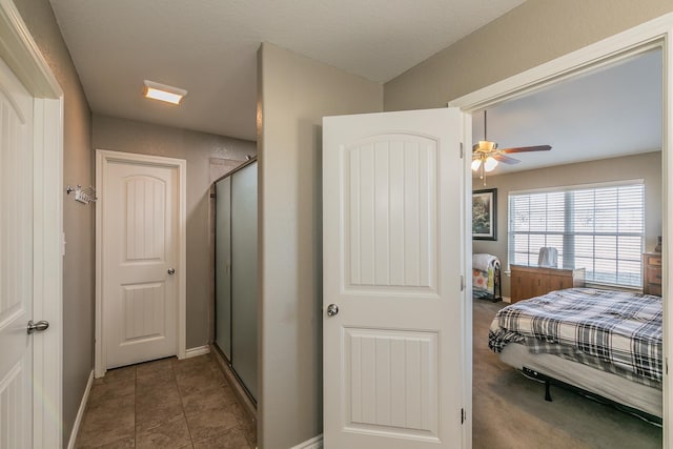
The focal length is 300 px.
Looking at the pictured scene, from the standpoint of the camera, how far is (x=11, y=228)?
3.75ft

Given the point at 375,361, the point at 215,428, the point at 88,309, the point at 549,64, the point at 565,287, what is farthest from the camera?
the point at 565,287

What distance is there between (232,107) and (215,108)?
16cm

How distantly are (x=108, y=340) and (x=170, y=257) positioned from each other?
35.7 inches

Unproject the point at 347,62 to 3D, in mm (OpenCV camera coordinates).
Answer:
(70, -1022, 1909)

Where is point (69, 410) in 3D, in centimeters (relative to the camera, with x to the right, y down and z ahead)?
(-157, 110, 178)

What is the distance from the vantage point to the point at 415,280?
1.60 meters

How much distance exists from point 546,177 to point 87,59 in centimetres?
615

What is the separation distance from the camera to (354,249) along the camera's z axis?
1668 mm

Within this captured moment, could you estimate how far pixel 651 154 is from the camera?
4078mm

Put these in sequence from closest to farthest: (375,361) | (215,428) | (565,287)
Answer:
(375,361), (215,428), (565,287)

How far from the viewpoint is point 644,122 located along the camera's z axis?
301cm

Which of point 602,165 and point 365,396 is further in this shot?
point 602,165

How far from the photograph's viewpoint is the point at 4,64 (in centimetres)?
107

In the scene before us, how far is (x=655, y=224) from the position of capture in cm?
399

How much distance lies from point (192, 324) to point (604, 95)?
4.27 metres

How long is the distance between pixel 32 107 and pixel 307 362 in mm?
1840

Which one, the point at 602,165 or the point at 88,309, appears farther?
the point at 602,165

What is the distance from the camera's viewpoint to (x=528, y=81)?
1.39m

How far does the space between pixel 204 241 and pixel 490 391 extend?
3046mm

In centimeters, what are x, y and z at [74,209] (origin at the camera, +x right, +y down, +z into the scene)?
(-165, -9, 191)

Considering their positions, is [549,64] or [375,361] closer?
[549,64]

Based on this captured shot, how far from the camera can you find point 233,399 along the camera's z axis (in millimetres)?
2352
